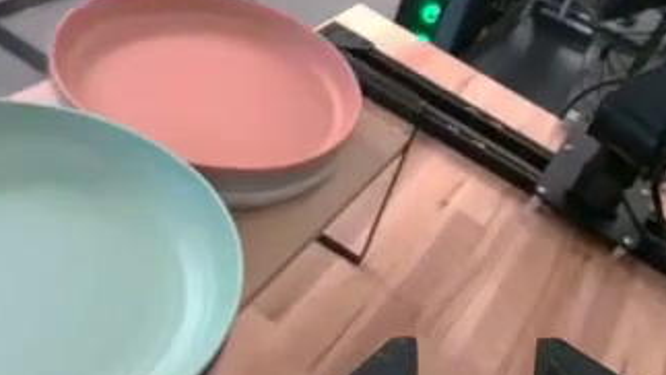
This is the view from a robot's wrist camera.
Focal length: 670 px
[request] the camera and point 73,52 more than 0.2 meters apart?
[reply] Yes
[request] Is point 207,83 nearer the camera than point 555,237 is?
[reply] Yes
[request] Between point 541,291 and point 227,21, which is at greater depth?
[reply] Point 541,291
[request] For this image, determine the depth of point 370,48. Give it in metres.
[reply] 0.837 meters
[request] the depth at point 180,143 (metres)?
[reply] 0.415 meters
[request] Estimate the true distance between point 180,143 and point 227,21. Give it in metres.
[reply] 0.130 meters
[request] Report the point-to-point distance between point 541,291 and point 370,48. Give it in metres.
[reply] 0.374 meters
